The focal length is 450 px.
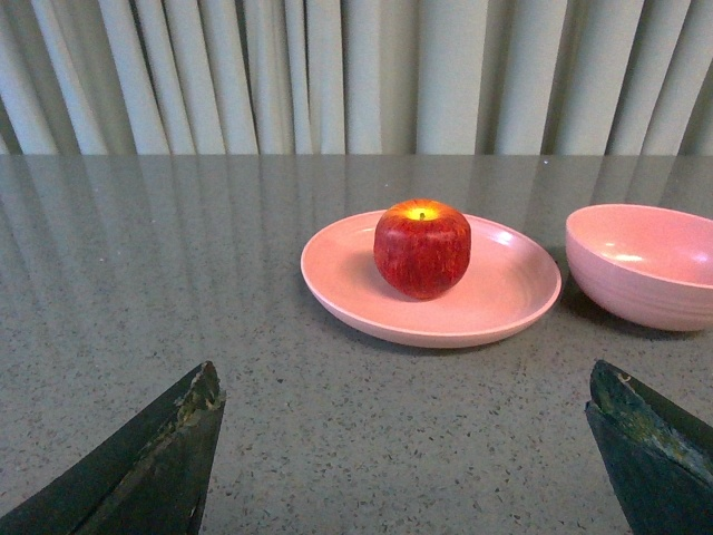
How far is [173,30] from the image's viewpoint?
605 millimetres

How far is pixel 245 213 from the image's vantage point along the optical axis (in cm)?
49.7

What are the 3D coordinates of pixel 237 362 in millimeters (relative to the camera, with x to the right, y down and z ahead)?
(-75, 56, 281)

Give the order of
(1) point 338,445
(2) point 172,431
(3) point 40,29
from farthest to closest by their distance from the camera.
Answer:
(3) point 40,29, (1) point 338,445, (2) point 172,431

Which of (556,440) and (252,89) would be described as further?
(252,89)

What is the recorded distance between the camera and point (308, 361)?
0.924 ft

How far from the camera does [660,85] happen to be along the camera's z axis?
661 millimetres

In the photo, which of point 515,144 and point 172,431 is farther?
point 515,144

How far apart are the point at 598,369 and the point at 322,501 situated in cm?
14.9

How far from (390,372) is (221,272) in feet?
0.605

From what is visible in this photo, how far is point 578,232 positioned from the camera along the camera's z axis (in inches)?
13.85

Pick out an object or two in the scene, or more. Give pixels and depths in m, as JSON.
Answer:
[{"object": "bowl", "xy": [645, 262], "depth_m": 0.371}, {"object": "plate", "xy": [490, 312], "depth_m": 0.322}, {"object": "apple", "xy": [421, 247], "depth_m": 0.298}]

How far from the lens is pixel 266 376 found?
27.0 centimetres

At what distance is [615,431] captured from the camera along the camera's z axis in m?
0.089

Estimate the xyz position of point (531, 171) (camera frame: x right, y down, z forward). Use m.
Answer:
(0.255, -0.150, 0.643)

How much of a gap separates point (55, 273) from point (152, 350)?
0.160 meters

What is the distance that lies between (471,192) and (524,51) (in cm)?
25.0

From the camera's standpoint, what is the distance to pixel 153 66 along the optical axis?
631 millimetres
